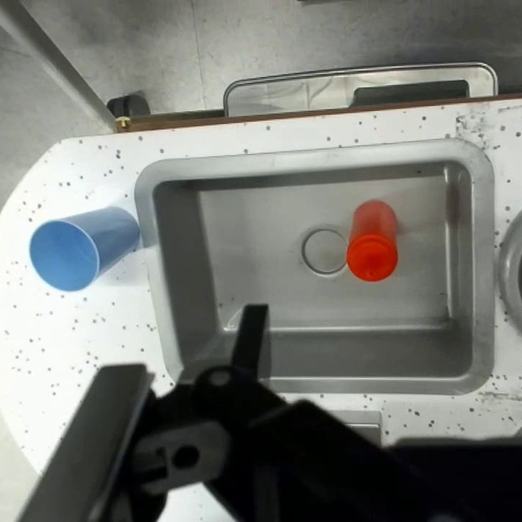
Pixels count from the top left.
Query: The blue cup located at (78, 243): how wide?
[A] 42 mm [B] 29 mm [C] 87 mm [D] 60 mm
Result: [A] 42 mm
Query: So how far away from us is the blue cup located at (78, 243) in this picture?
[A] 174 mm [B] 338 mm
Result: [B] 338 mm
